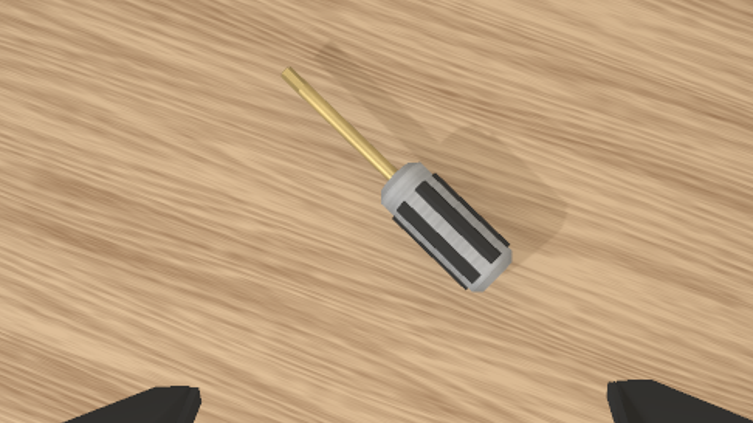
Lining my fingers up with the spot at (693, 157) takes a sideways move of 10.8cm to the right.
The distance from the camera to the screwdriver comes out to 28.6cm.
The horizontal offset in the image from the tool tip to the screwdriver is 0.3cm to the right.
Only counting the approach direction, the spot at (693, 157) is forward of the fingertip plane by 15.5cm.
